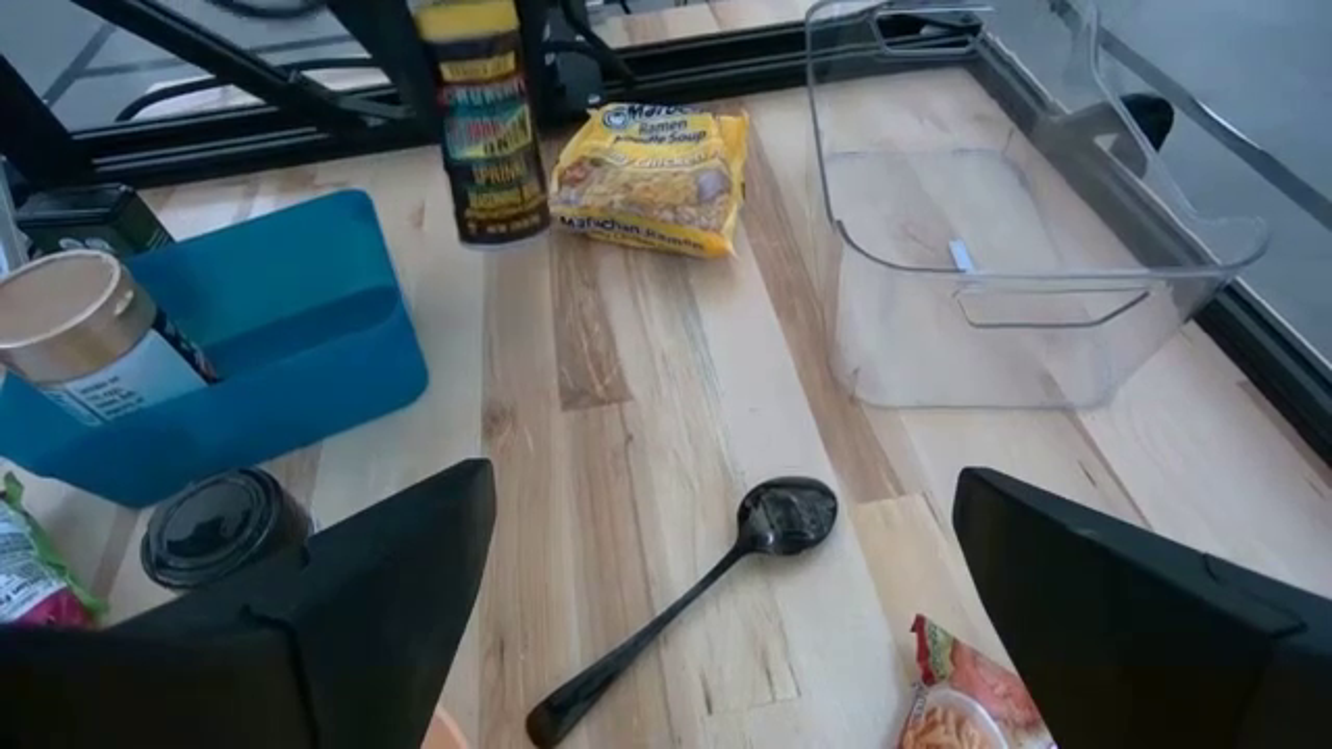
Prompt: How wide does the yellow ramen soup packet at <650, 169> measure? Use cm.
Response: Approximately 12.5 centimetres.

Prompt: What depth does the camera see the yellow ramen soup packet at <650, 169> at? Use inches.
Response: About 17.0 inches.

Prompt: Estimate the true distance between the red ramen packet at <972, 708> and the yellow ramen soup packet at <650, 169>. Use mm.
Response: Roughly 339 millimetres.

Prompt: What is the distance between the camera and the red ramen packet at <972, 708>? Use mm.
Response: It's 225 millimetres away.

